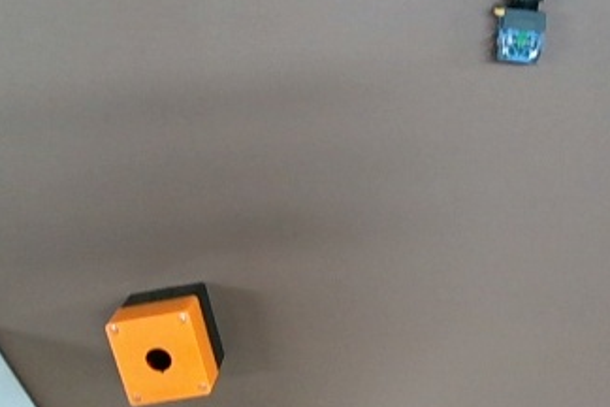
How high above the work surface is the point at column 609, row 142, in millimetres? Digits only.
0
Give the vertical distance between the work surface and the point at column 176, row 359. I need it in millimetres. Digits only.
63
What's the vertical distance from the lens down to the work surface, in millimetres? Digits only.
596
